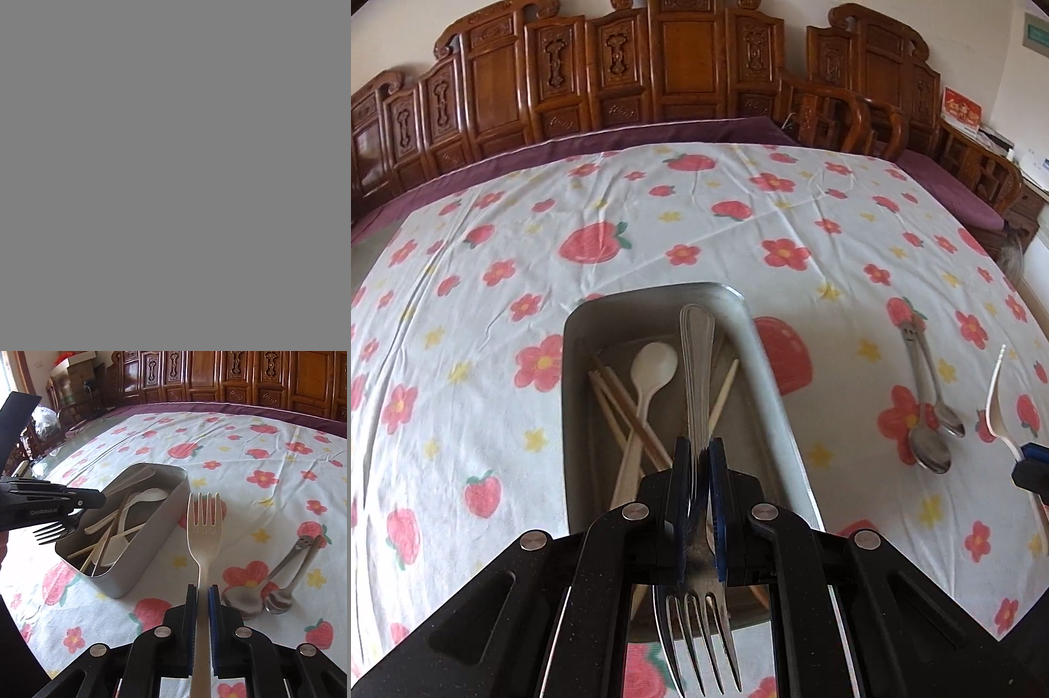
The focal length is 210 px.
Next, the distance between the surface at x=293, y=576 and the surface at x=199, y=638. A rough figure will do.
around 17 cm
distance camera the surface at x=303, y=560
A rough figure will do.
around 22 cm
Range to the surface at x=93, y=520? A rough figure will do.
around 31 cm
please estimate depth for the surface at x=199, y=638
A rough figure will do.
around 10 cm
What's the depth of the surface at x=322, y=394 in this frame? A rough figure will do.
around 76 cm
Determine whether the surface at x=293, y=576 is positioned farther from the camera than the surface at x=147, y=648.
yes
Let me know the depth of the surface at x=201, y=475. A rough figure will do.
around 38 cm
